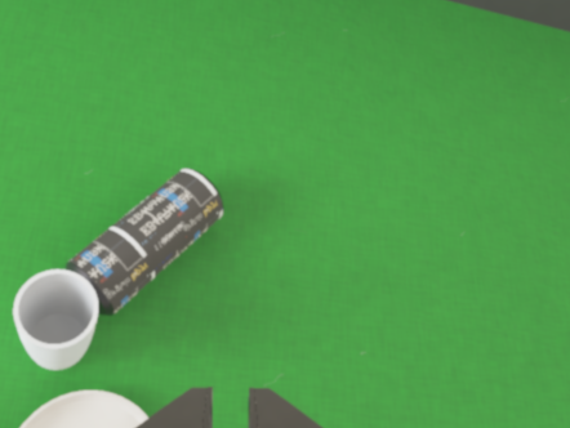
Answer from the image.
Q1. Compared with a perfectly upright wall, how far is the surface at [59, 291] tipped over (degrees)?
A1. 1 deg.

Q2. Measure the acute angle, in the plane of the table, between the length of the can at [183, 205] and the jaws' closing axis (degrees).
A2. 48 deg.

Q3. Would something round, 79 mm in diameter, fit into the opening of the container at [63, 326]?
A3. No.

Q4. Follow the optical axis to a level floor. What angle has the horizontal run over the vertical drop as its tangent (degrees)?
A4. 32 deg.

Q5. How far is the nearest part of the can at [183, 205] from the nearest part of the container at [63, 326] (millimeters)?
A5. 9 mm.

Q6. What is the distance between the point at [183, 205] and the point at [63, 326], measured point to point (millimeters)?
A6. 132 mm.

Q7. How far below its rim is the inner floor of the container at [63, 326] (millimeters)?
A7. 86 mm.

